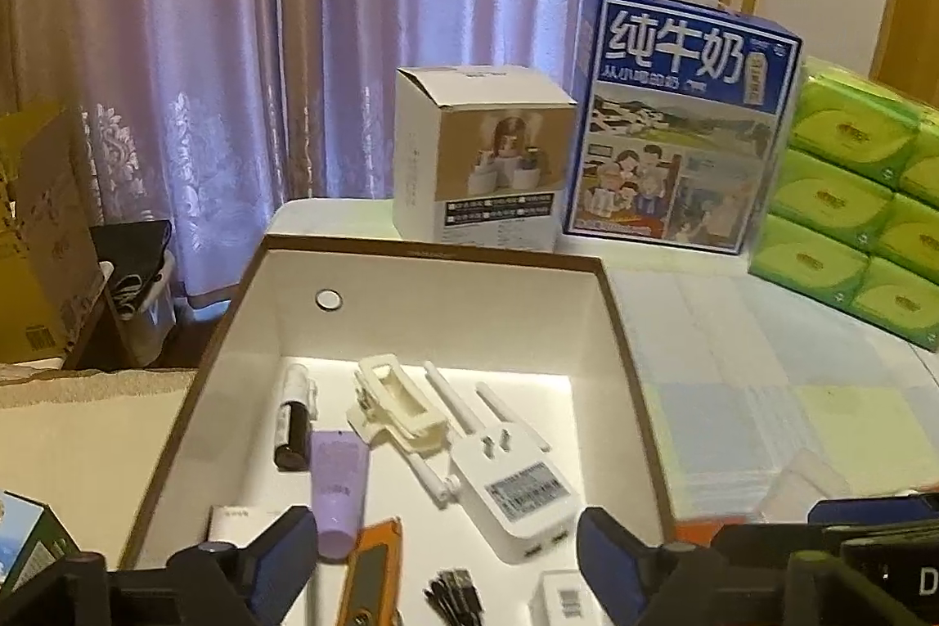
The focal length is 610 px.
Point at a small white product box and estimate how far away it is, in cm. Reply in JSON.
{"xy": [483, 136], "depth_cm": 49.5}
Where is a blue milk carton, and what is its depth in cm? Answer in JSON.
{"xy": [683, 92], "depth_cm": 55.0}
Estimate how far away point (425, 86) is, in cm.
49.3
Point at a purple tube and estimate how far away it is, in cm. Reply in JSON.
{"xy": [338, 454], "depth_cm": 41.1}
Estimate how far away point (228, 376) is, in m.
0.364
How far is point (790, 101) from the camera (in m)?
0.536
